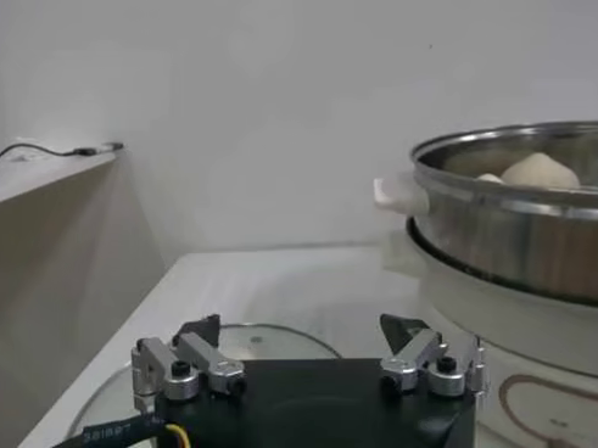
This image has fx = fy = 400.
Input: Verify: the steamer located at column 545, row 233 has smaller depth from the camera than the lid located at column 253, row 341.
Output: Yes
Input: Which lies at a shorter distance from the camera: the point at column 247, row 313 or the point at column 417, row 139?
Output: The point at column 247, row 313
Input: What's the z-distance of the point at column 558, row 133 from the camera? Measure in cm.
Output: Approx. 44.8 centimeters
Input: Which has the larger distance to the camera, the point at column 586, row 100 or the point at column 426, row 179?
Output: The point at column 586, row 100
